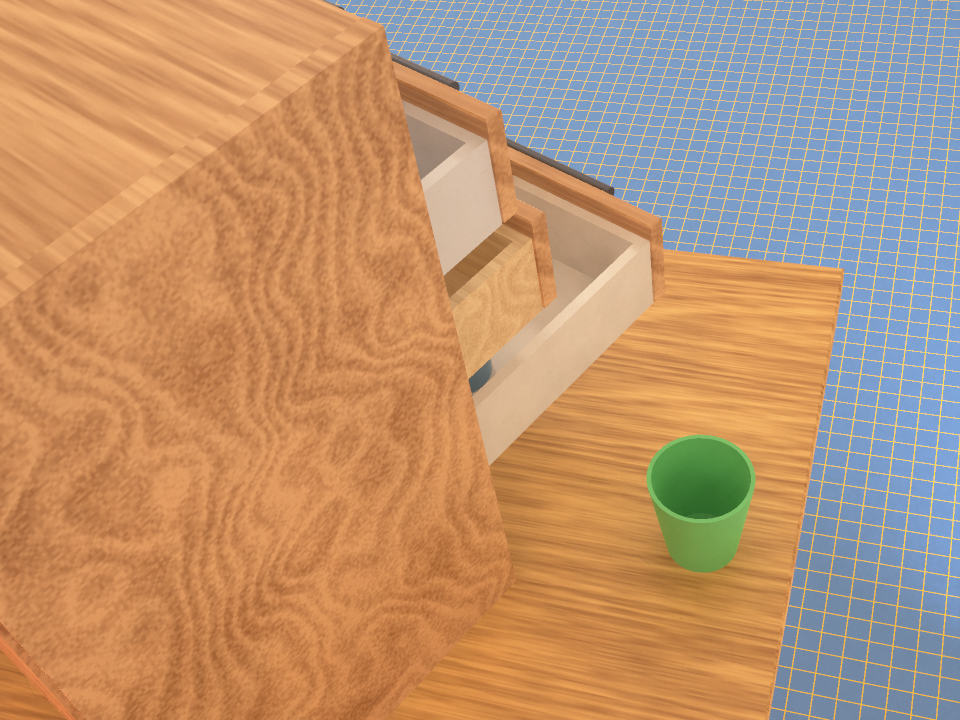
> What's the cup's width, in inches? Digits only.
2.7
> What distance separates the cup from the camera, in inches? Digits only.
34.8
